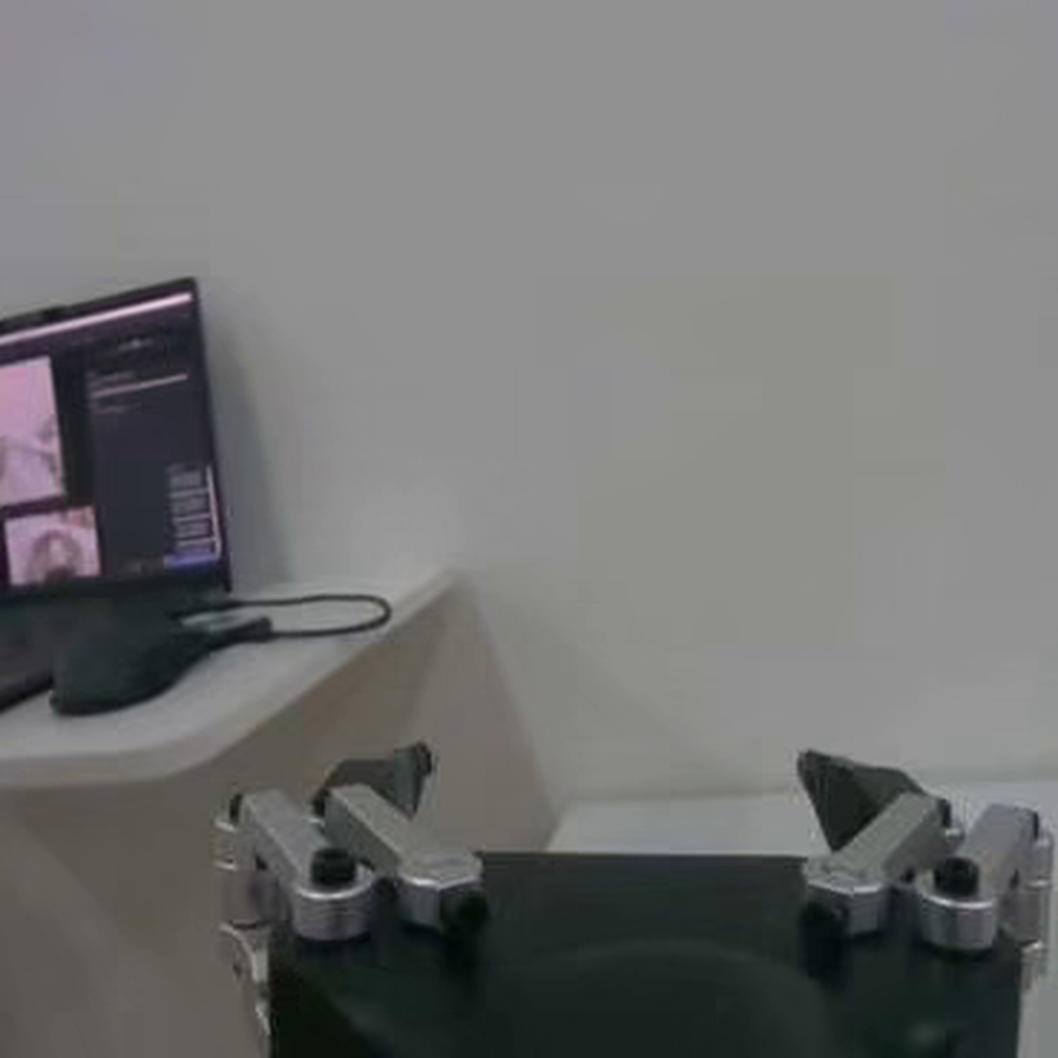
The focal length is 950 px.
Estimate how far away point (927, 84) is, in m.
0.622
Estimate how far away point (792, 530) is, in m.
0.686
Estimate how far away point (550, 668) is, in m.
0.750
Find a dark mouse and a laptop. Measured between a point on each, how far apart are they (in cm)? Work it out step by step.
Dark mouse: pixel (127, 662), depth ≈ 52.1 cm
Laptop: pixel (44, 412), depth ≈ 80.4 cm
Gap in the image plane ≈ 27.2 cm
Depth gap = 80.4 − 52.1 = 28.3 cm
Straight-line distance = √(gap in the image plane² + depth gap²) = √(27.2² + 28.3²) = 39.3 cm
